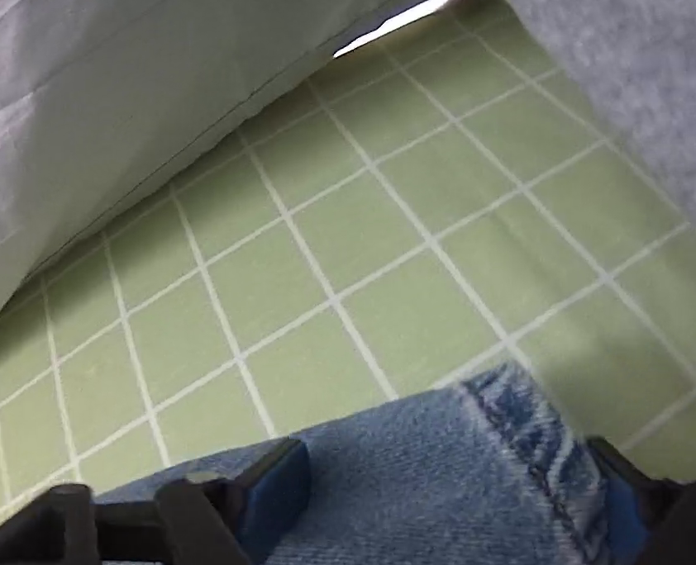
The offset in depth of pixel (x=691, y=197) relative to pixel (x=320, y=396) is -11 centimeters.
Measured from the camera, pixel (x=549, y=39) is 9 centimeters away.
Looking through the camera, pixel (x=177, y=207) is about 26 centimeters away.
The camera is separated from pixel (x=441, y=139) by 23 centimeters.
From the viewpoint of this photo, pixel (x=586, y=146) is 21 centimeters away.
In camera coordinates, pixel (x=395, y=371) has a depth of 19 centimeters.
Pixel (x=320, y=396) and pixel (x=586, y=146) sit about 13 centimeters from each other.
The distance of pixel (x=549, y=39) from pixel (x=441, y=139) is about 15 centimeters.
